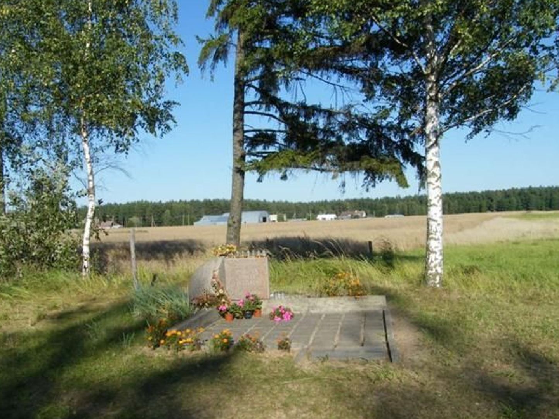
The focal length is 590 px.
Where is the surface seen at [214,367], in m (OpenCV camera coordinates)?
(-0.66, 1.59, 5.89)

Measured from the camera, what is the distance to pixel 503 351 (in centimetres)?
614

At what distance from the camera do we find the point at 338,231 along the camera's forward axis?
44.9 metres

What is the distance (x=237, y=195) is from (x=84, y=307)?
5.96 meters

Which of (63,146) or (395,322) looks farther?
(63,146)

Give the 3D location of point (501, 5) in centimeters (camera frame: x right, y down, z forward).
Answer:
(377, -347, 995)

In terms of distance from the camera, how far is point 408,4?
33.5 ft

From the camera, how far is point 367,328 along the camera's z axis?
7615mm

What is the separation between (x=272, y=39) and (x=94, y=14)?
4224 mm

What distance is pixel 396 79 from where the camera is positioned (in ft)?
40.9

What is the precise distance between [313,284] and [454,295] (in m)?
2.61

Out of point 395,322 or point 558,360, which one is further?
point 395,322

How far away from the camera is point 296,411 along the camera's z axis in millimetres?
4632

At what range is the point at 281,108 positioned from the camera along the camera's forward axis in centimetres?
1571

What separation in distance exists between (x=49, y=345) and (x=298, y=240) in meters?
13.5

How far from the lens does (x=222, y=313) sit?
879 cm

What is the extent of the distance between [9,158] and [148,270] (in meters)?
4.43

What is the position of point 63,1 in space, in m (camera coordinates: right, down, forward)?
(-4.82, -4.63, 13.13)

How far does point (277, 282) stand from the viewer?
1267cm

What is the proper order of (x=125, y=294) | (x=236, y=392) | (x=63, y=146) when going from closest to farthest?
(x=236, y=392)
(x=125, y=294)
(x=63, y=146)

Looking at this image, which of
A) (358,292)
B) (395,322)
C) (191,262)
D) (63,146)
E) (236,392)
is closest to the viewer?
(236,392)

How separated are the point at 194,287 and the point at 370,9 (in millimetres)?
5874
